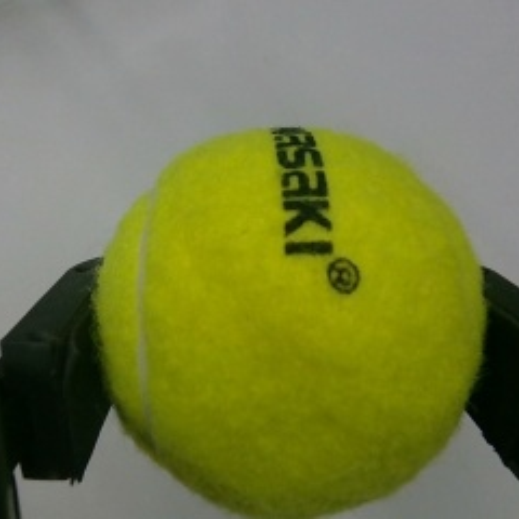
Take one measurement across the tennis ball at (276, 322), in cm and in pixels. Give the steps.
Physical size ≈ 5.8 cm
Opposite edges: (98, 322), (483, 322)
Size in the image = 483 - 98 = 385 px
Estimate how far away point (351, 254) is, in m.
0.062
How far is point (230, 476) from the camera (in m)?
0.064
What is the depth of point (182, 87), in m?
0.244
